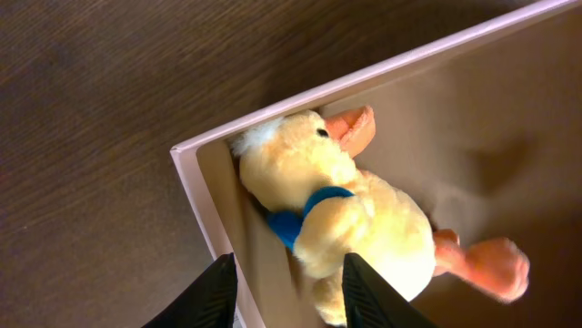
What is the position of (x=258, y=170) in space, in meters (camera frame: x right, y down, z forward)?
(-0.014, 0.003, 0.125)

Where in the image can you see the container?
(382, 73)

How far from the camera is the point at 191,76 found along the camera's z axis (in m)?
0.197

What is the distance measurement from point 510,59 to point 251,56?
0.153 m

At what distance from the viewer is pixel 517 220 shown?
18.0 cm

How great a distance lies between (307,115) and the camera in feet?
0.425

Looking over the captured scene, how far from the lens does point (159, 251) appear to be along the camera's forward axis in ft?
0.732

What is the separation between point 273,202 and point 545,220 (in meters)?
0.170

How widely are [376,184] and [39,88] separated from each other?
0.248 m

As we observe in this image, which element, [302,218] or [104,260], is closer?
[302,218]

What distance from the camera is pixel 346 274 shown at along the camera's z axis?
0.292 ft

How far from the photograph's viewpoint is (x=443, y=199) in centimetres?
18.5

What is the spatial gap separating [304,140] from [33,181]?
237 millimetres

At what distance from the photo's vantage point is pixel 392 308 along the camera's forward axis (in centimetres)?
6.0

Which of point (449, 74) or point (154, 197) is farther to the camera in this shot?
point (154, 197)

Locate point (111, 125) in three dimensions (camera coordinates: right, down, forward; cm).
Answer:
(-13.1, -2.8, 21.2)

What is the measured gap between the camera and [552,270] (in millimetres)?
182

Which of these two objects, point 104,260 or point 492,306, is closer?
point 492,306
